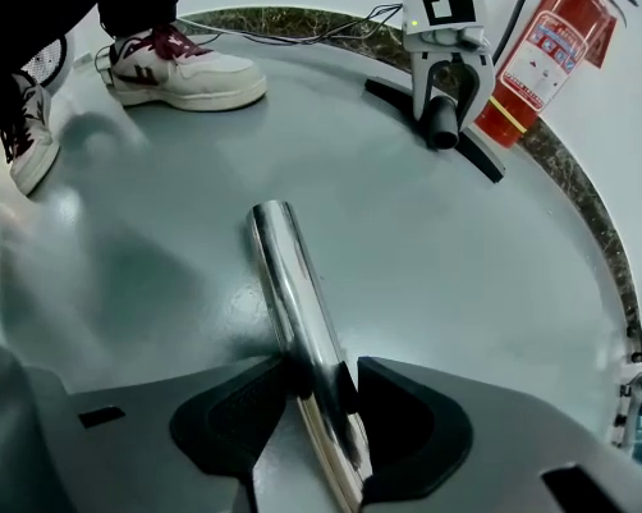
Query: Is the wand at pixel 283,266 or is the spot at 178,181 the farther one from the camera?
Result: The spot at 178,181
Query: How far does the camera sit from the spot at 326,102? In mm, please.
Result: 234 millimetres
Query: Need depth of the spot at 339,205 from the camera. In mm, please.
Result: 167 millimetres
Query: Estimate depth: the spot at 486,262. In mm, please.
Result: 173 millimetres
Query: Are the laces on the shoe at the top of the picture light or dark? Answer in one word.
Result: Dark
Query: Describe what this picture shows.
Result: A gripper holds a shiny metal tube above a smooth grey-green floor, with a person's shoes, a red fire extinguisher and a grey and black device nearby.
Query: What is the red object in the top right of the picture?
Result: It is a fire extinguisher.
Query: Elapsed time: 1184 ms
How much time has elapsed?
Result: 1184 ms
